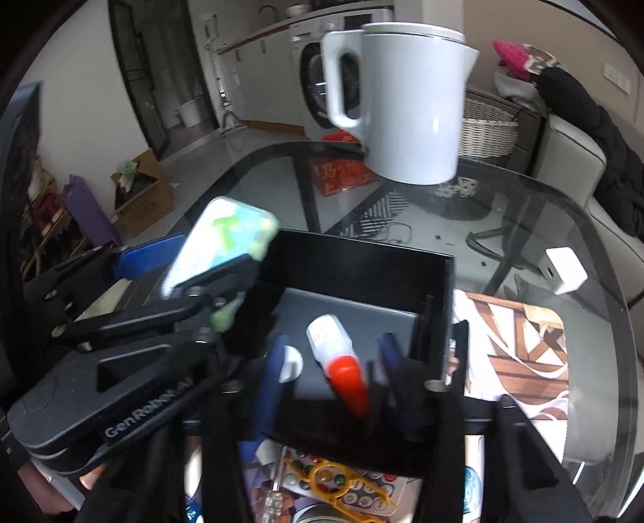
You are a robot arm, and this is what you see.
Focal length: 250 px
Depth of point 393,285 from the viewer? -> 6.6 in
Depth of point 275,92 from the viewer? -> 53.9 in
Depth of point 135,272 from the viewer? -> 4.5 in
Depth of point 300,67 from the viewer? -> 36.8 in
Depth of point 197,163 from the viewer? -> 61.6 in
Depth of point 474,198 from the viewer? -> 11.2 in
